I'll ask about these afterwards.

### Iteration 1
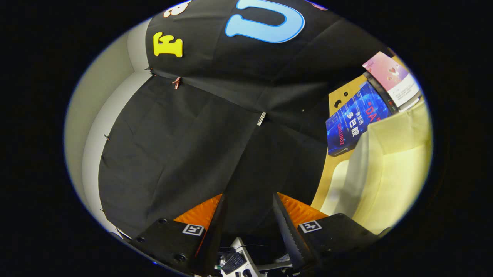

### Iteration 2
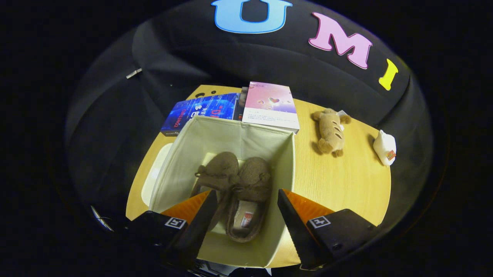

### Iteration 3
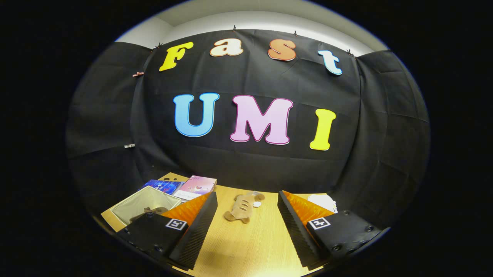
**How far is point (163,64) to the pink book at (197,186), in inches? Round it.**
46 inches.

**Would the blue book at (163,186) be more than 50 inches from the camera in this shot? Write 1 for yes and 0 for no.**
0

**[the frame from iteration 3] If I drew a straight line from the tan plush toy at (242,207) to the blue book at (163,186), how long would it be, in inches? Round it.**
19 inches.

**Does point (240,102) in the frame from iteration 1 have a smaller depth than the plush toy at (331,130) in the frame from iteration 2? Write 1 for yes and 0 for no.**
0

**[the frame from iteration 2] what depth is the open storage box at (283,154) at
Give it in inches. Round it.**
10 inches.

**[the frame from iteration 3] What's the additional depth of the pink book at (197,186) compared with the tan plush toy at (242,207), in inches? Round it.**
3 inches.

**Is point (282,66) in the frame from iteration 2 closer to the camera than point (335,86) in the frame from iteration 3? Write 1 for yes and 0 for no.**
1

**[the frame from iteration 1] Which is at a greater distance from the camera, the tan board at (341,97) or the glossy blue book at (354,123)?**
The tan board.

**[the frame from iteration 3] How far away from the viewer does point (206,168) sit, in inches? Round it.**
33 inches.

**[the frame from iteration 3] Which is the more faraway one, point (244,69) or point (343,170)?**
Point (343,170).

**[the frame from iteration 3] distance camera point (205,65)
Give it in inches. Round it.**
27 inches.

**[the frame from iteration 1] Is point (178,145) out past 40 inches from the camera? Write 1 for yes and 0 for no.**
0

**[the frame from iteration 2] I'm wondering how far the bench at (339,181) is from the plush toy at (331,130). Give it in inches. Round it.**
8 inches.

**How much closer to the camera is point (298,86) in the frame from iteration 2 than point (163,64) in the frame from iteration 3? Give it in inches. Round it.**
5 inches.

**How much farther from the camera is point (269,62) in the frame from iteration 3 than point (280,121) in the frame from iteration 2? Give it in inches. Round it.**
12 inches.

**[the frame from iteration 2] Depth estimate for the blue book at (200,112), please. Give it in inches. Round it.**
16 inches.

